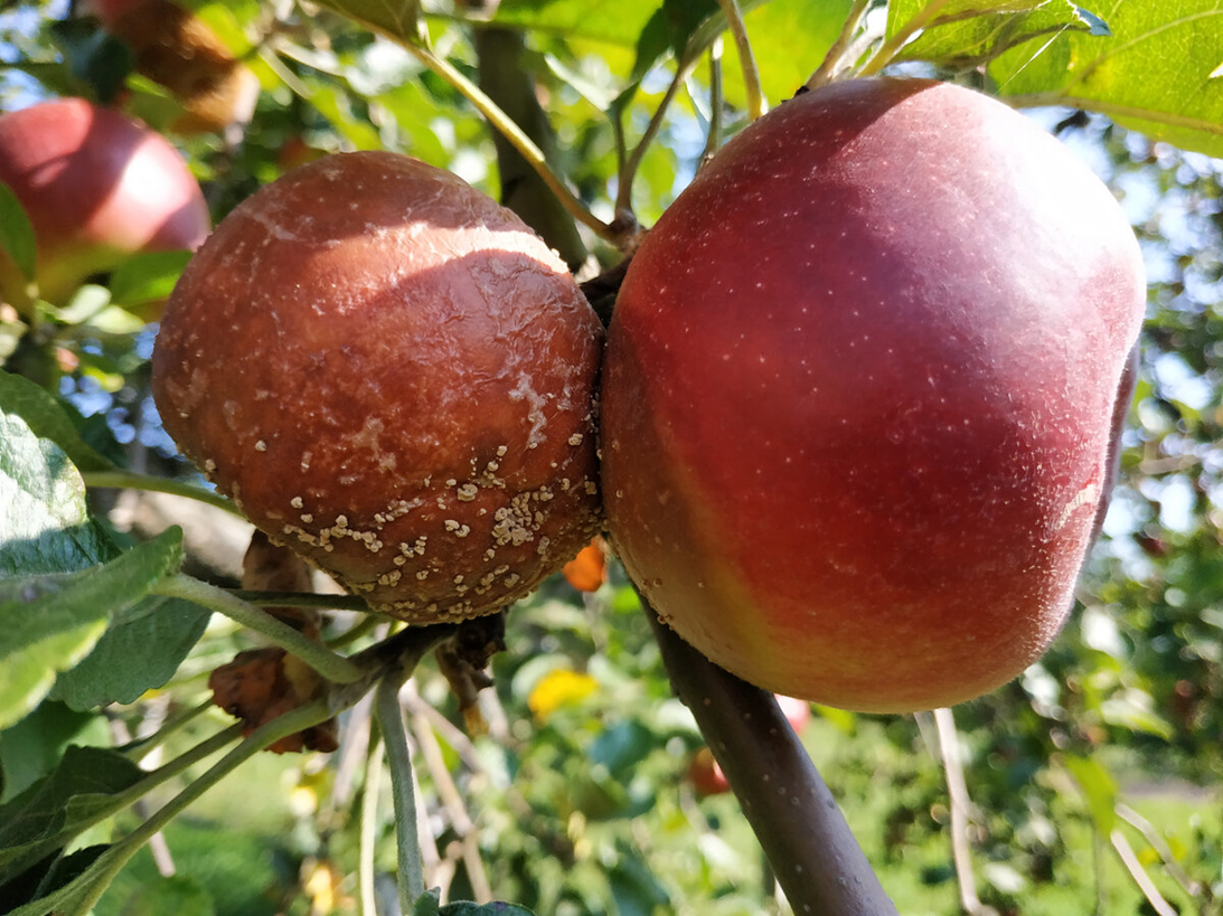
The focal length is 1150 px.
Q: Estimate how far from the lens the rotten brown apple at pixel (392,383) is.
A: 0.144 meters
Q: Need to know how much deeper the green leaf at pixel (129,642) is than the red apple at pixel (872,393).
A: 0.028 meters
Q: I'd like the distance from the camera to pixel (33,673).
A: 0.097 meters
